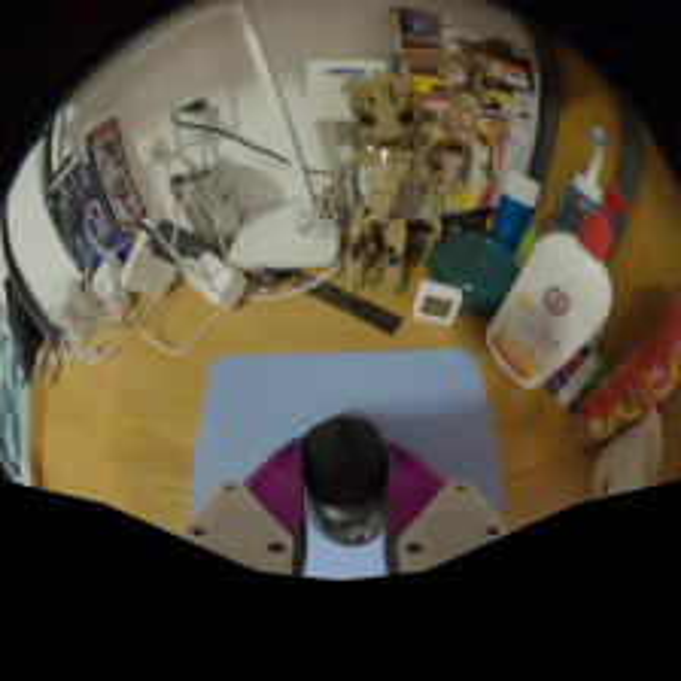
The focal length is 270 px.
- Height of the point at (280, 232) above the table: 2 centimetres.
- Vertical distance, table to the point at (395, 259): 4 centimetres.
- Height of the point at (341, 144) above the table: 12 centimetres.
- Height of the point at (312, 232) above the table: 3 centimetres.
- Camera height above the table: 22 centimetres.
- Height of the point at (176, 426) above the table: 0 centimetres.
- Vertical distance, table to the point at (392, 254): 5 centimetres.
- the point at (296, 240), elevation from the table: 2 centimetres.
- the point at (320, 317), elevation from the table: 0 centimetres.
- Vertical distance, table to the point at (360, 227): 7 centimetres.
